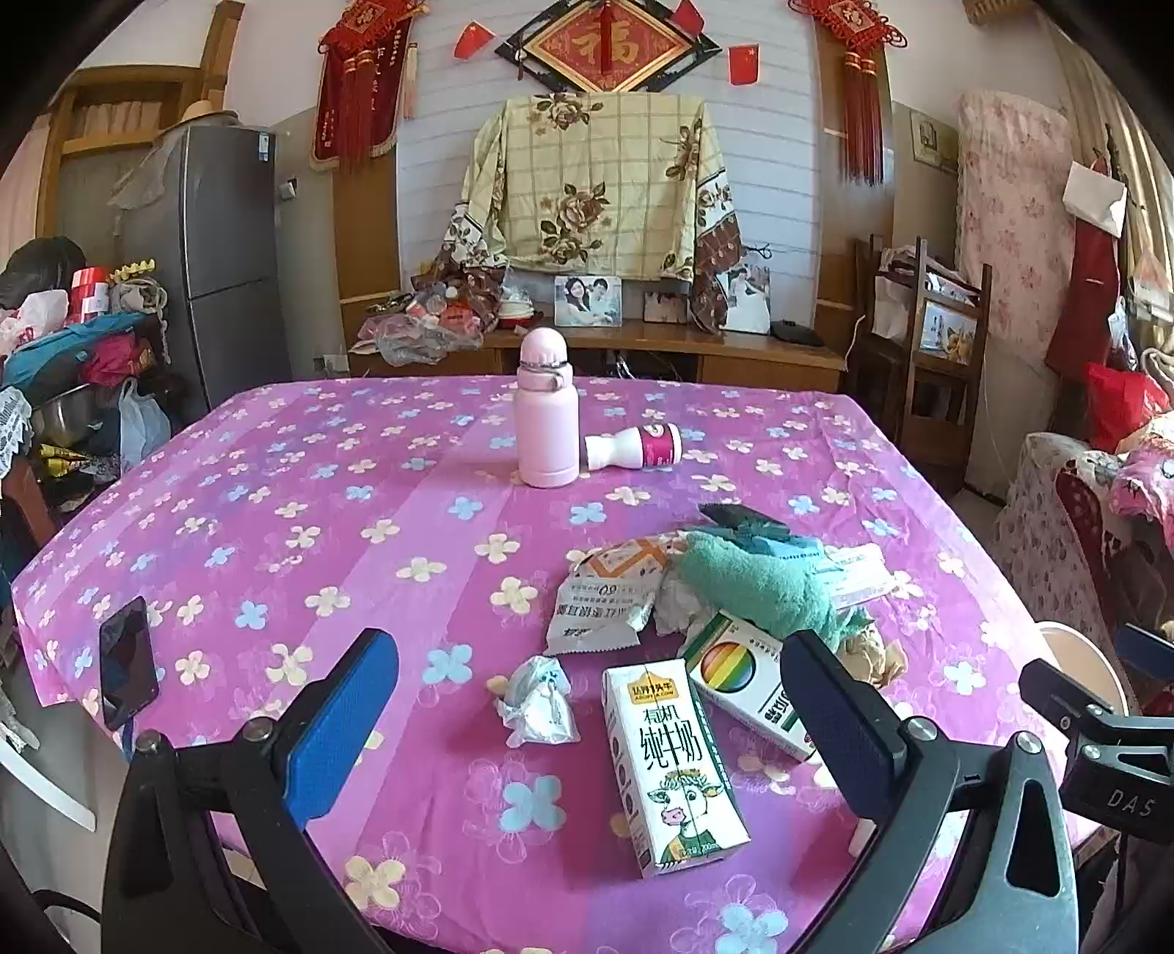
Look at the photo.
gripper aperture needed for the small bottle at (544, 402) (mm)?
about 65 mm
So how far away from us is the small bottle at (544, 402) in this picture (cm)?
about 44.1 cm
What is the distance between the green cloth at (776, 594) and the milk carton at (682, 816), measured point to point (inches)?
about 5.4 in
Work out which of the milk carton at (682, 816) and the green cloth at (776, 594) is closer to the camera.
the milk carton
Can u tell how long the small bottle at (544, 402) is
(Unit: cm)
about 17.0 cm
